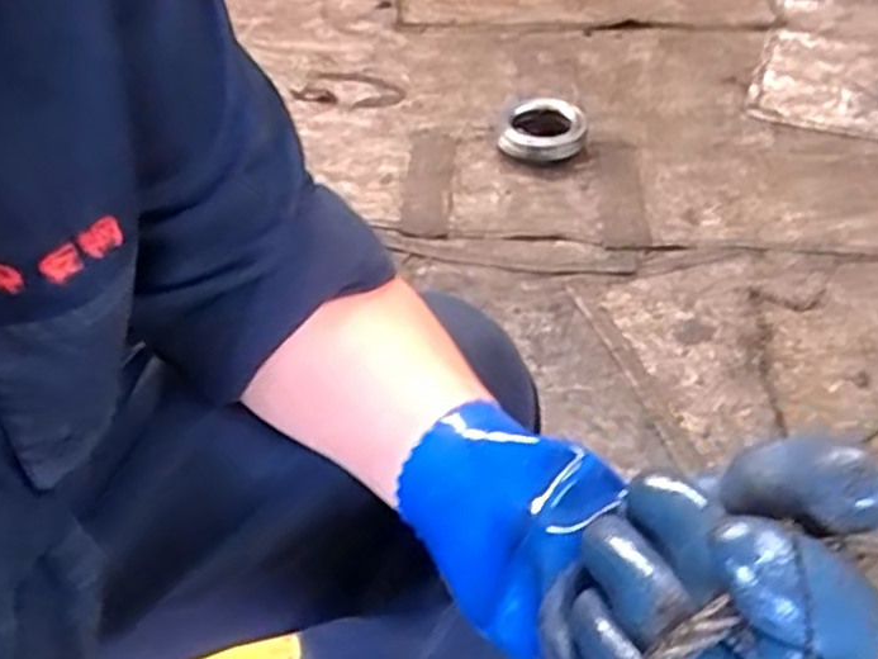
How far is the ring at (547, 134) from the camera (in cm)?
144.7
